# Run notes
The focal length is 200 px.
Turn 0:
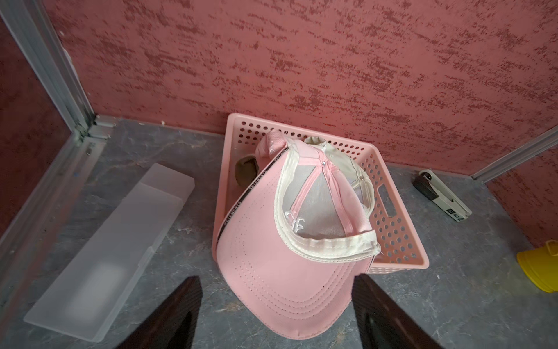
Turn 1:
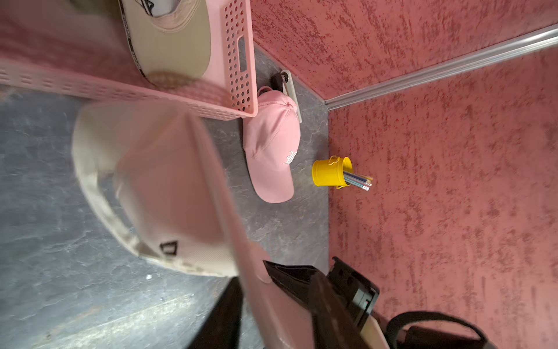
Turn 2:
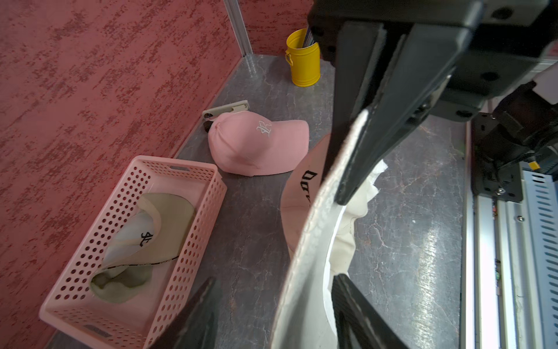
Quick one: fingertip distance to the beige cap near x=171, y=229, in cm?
43.1
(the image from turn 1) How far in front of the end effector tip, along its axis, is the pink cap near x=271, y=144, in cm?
36.0
